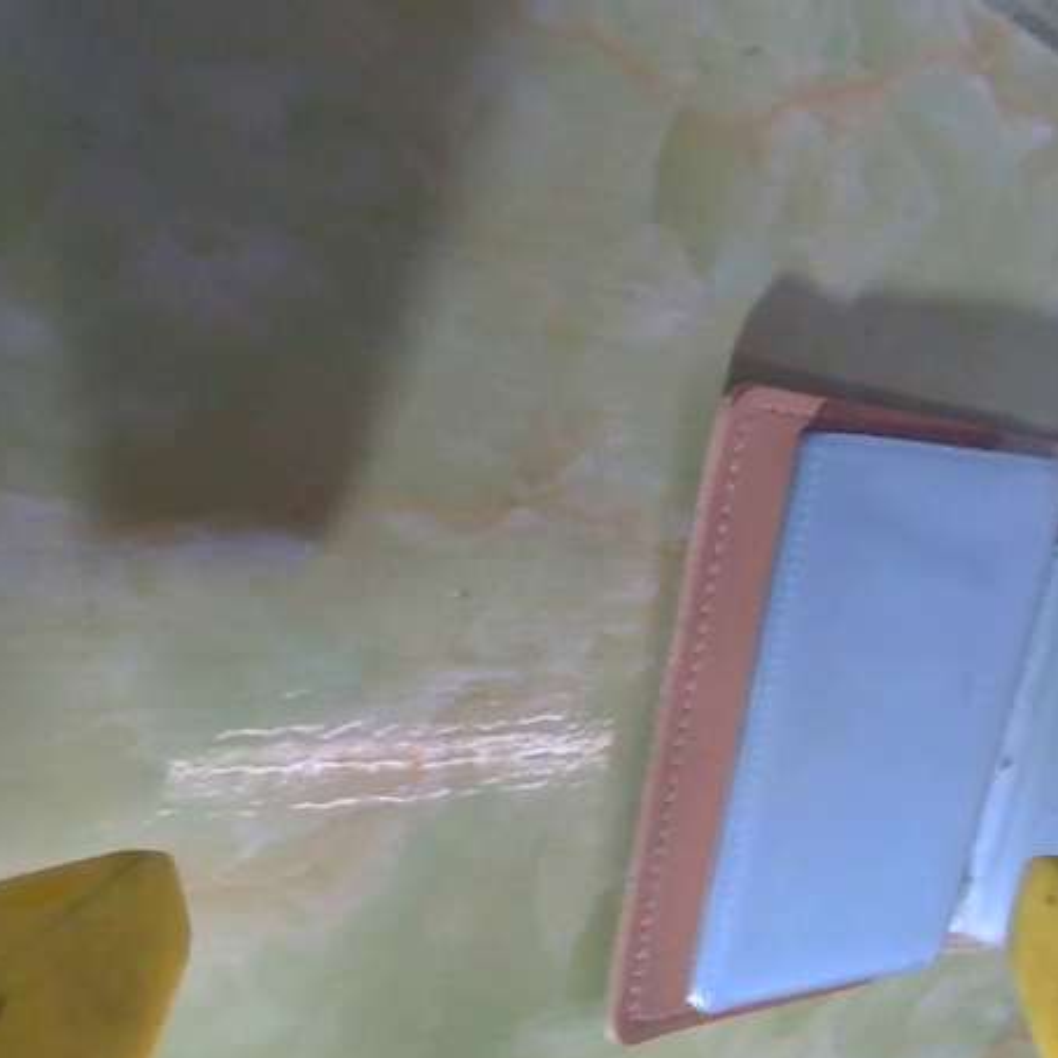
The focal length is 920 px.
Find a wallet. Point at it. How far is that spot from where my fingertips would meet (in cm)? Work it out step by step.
Where the fingertips would meet: pixel (595, 845), depth ≈ 9.5 cm
Wallet: pixel (965, 642), depth ≈ 15.3 cm
Forward = object depth - fingertip depth = 15.3 - 9.5 = 5.8 cm
Right of the fingertips ≈ 6.3 cm
Down from the fingertips ≈ -1.6 cm
Distance = sqrt(forward^2 + right^2 + down^2) = sqrt(5.8^2 + 6.3^2 + (-1.6)^2) = 8.7 cm
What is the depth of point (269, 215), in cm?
9.9
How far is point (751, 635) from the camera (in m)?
0.135
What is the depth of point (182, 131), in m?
0.093
